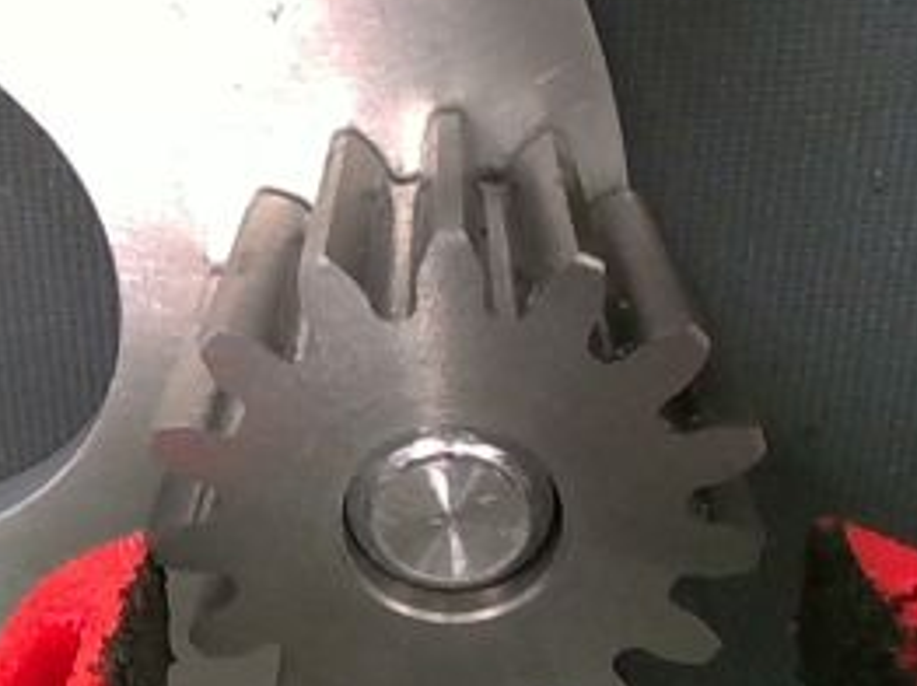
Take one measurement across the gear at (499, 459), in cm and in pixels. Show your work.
Physical size ≈ 3.9 cm
Endpoints: (204, 341), (753, 561)
Size in pixels = √((753 - 204)² + (561 - 341)²) = 591 px
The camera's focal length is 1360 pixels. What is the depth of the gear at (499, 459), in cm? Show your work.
Distance from the camera = focal length × physical size / size in pixels = 1360 × 3.9 / 591 = 9.0 cm
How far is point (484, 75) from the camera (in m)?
0.106
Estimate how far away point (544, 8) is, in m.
0.104
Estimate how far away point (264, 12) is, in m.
0.105
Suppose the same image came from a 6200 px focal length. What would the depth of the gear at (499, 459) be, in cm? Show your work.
Distance from the camera = focal length × physical size / size in pixels = 6200 × 3.9 / 591 = 40.9 cm
